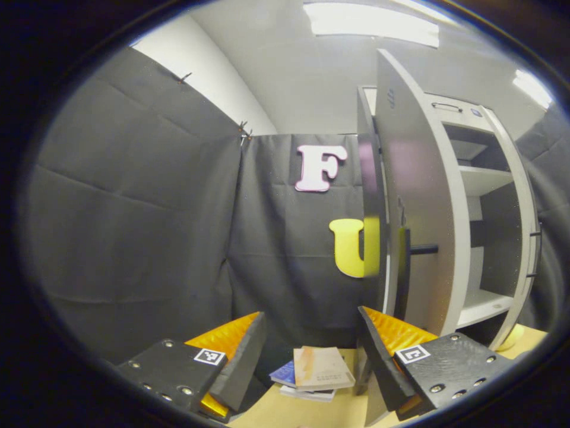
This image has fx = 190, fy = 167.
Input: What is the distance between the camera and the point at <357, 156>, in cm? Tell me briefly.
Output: The point at <357, 156> is at a depth of 104.1 cm.
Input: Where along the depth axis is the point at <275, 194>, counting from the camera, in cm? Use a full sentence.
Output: The camera sees the point at <275, 194> at a depth of 103.9 cm.
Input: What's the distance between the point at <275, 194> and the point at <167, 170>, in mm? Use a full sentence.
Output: As the crow flies, the point at <275, 194> to the point at <167, 170> is 582 mm.
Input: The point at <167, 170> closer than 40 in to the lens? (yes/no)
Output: Yes
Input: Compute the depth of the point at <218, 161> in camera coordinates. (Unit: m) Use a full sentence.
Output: The z-distance from the camera to the point at <218, 161> is 1.001 m.
